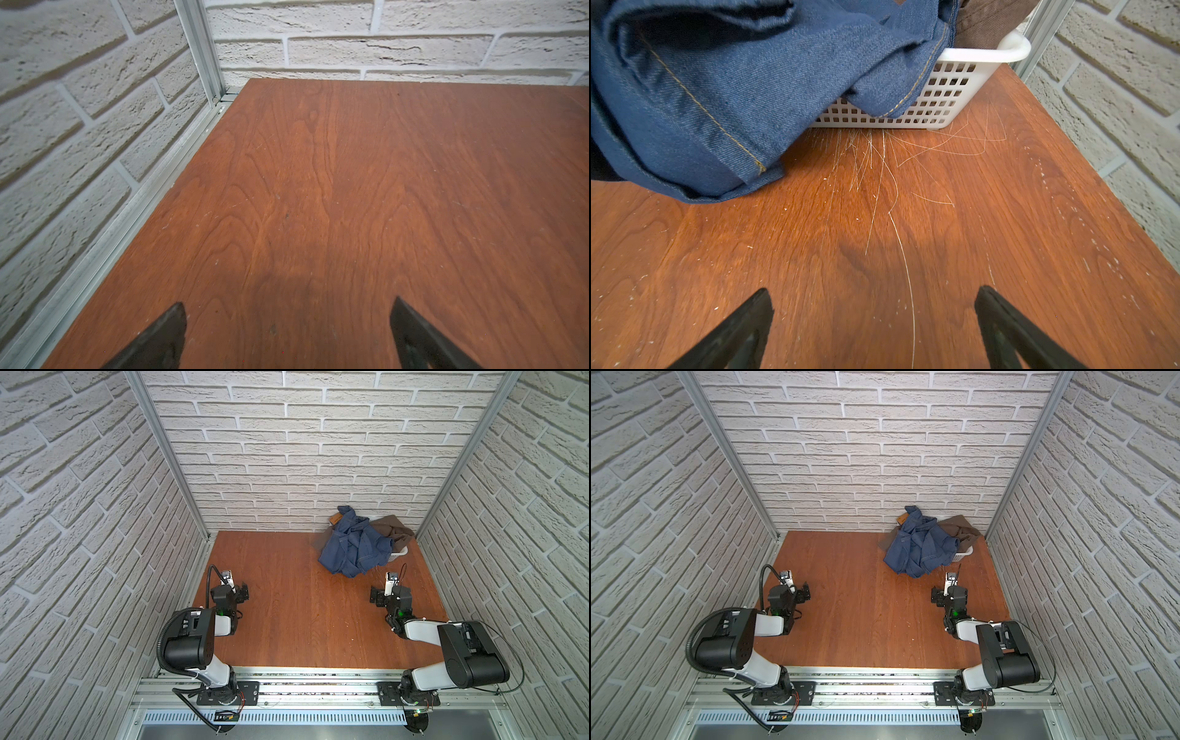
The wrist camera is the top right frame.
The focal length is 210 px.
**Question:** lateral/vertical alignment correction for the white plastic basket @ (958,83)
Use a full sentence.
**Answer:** In its own frame, the gripper should go toward the white plastic basket @ (958,83) by 3.2 inches to the right and 3.0 inches up.

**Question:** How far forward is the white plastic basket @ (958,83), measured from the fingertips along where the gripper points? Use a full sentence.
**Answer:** The axial distance from the jaws to the white plastic basket @ (958,83) is 6.0 inches.

